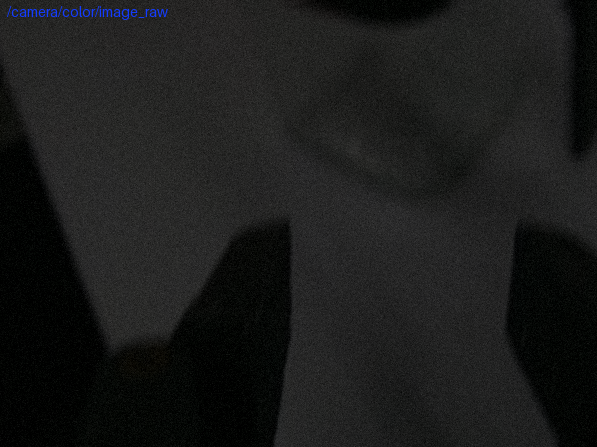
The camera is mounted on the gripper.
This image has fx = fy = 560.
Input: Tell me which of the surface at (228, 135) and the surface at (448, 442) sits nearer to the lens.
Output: The surface at (448, 442).
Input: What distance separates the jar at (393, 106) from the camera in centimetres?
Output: 20.8 centimetres.
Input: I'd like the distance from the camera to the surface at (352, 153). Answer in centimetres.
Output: 19.8 centimetres.
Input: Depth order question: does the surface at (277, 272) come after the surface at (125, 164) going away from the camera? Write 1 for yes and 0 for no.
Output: 0
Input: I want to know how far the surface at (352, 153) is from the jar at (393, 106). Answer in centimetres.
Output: 2.7 centimetres.
